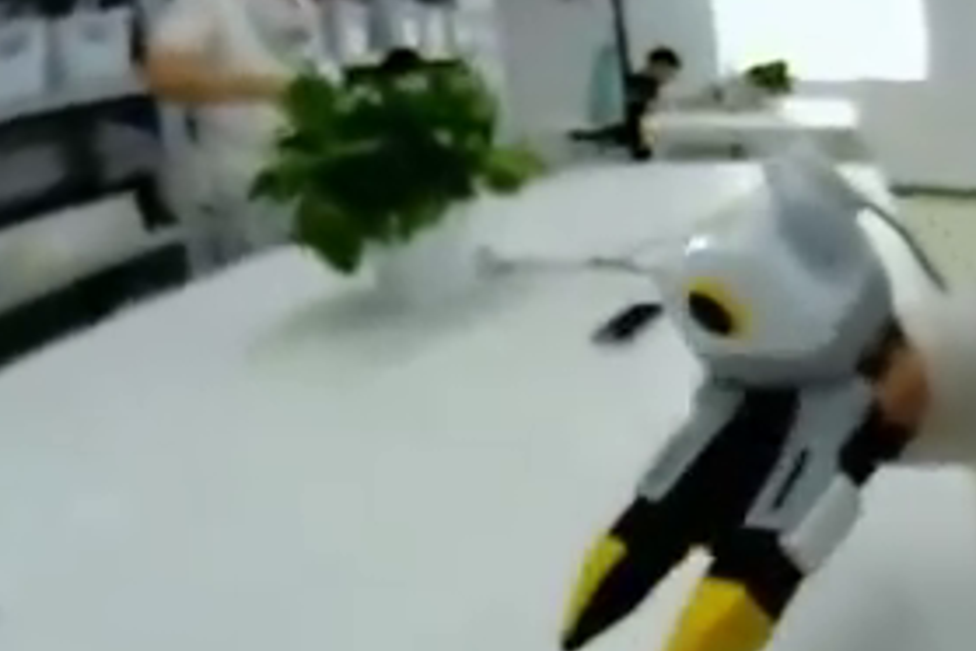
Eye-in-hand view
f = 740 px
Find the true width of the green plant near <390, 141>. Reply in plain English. Around 29.0 cm, I'd say.
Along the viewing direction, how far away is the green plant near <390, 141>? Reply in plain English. It's about 80.4 cm away.
